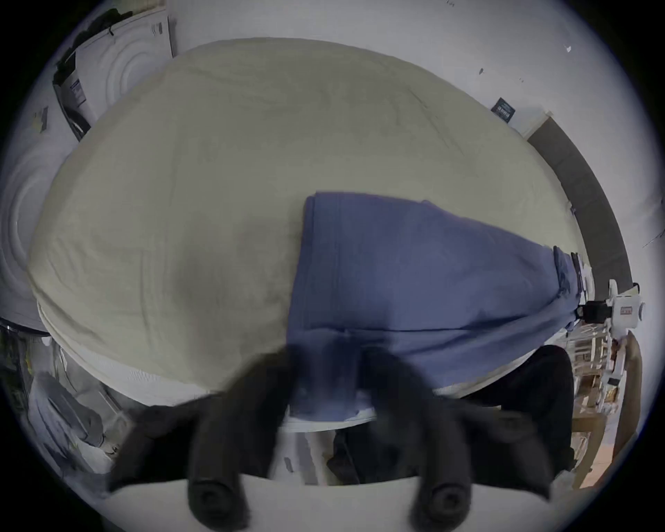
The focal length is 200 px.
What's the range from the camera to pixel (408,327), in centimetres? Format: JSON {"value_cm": 15.8}
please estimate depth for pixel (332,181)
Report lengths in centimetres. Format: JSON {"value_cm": 17.3}
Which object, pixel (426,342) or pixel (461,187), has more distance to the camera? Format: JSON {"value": "pixel (461,187)"}
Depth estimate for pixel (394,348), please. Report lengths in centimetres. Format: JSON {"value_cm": 15.2}
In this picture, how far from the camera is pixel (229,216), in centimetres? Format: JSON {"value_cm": 14.5}
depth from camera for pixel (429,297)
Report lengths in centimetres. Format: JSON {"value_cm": 16.6}
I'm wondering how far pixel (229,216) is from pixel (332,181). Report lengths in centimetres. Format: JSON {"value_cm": 9.8}
